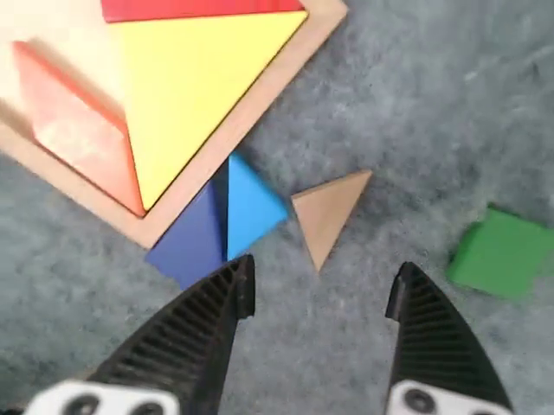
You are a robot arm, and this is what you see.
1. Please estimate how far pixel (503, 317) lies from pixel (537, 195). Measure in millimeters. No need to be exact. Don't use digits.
sixty-four millimetres
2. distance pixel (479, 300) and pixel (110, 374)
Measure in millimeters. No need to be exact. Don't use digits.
one hundred seventy-three millimetres
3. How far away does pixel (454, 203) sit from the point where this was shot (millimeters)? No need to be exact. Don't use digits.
one hundred seventy-two millimetres
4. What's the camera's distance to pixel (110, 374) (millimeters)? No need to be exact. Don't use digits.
seventy-eight millimetres
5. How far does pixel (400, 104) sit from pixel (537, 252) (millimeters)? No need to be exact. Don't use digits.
ninety-one millimetres
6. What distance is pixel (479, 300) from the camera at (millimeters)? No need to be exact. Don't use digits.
one hundred ninety millimetres
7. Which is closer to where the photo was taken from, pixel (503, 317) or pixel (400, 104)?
pixel (400, 104)
